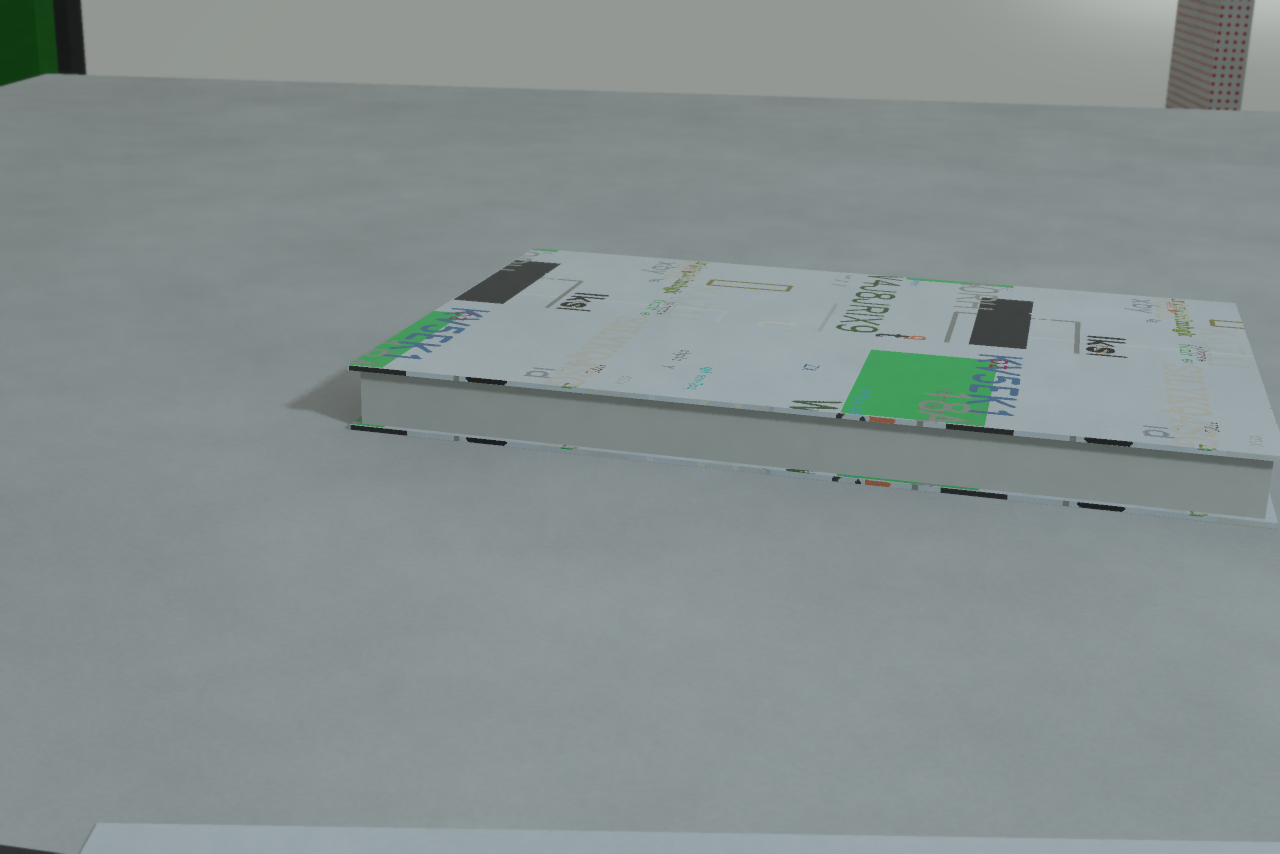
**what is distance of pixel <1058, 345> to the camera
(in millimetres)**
352

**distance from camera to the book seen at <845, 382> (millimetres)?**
321

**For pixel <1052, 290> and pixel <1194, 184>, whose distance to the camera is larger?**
pixel <1194, 184>

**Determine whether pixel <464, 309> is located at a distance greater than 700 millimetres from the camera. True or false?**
False

